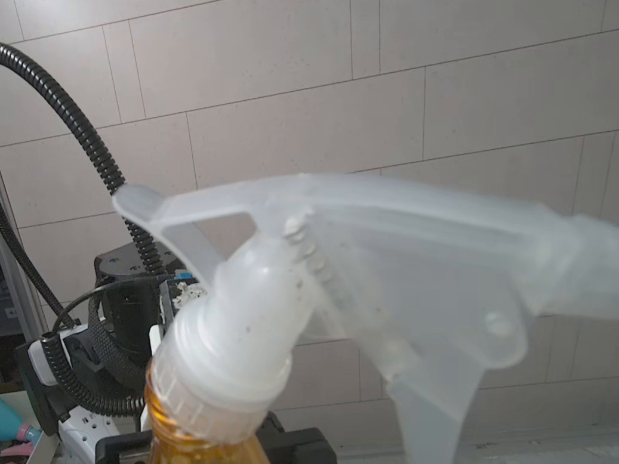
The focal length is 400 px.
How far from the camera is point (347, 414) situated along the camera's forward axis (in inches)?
29.81

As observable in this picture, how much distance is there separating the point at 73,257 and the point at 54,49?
0.292 meters

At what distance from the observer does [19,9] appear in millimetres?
486

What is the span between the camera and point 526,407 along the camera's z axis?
81.6 centimetres

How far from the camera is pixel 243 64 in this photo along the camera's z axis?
0.572 metres

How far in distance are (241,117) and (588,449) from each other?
702 millimetres

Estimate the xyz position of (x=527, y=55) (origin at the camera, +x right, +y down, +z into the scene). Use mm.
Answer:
(266, -210, 650)

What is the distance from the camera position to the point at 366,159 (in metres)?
0.643

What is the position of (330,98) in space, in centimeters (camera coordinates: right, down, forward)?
(2.1, -17.2, 61.0)

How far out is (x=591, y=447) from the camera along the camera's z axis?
2.437ft

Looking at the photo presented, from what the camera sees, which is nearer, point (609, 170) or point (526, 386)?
point (609, 170)

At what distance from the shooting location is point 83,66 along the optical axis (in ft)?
1.714

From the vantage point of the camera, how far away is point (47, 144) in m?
0.533

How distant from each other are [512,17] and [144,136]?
0.504 meters

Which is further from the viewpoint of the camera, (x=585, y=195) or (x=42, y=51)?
(x=585, y=195)

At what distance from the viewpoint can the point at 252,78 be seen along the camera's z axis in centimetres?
58.0

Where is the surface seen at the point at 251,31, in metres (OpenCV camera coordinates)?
(-0.085, -0.251, 0.564)

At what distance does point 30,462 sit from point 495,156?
2.785ft

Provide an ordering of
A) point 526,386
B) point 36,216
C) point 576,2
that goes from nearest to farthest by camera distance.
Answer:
point 36,216 → point 576,2 → point 526,386

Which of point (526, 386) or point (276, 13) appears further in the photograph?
point (526, 386)

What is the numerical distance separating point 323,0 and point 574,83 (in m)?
0.348

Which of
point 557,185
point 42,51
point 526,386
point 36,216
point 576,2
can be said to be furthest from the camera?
point 526,386

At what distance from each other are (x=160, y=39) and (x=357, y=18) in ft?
0.865
